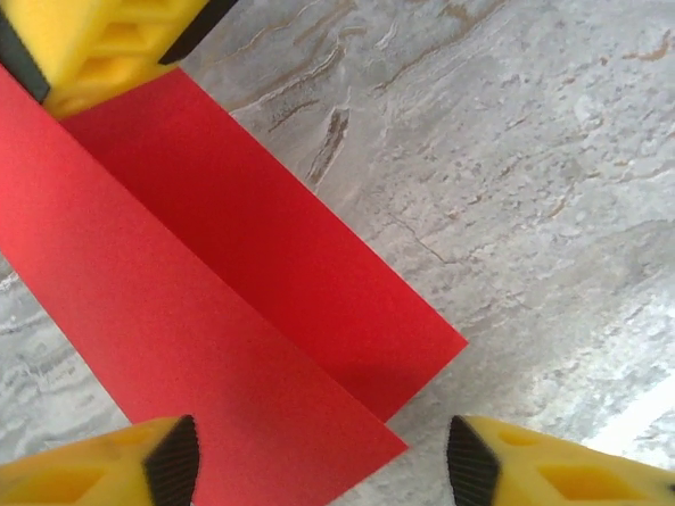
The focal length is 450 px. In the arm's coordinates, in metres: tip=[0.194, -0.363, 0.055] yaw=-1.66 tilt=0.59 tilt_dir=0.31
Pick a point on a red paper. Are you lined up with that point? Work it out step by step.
Red paper: at (167, 142)
Where the gripper would land: (354, 407)
Offset right in the image ≈ -0.061 m
Offset up in the image ≈ 0.083 m
Image right, in the arm's axes = (cos(yaw), sin(yaw)) = (cos(-1.66), sin(-1.66)) = (-0.089, -0.996)
Image up, in the arm's axes = (-sin(yaw), cos(yaw)) = (0.996, -0.089)
Move = offset right × image right + offset up × image up = -0.061 × (-0.089, -0.996) + 0.083 × (0.996, -0.089) = (0.088, 0.053) m
Target = tip + move = (0.194, -0.363) + (0.088, 0.053) = (0.282, -0.310) m
Distance to move = √(0.088² + 0.053²) = 0.103 m
Lined up (within 0.02 m)? 0.103 ≥ 0.02, so no
